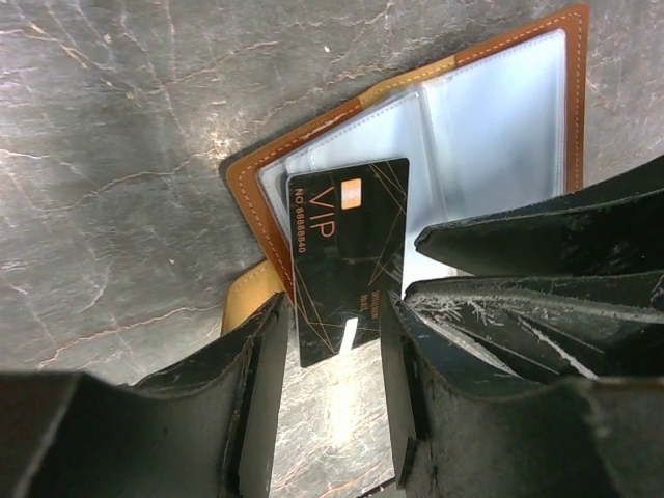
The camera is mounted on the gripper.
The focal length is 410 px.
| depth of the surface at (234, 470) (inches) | 2.8 |
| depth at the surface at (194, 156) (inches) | 5.2 |
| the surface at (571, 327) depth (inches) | 5.1 |
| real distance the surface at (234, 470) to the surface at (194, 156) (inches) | 3.8 |
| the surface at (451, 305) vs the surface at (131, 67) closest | surface at (131, 67) |
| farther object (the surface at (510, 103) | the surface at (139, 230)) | surface at (510, 103) |
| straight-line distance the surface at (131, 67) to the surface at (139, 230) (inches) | 1.9 |
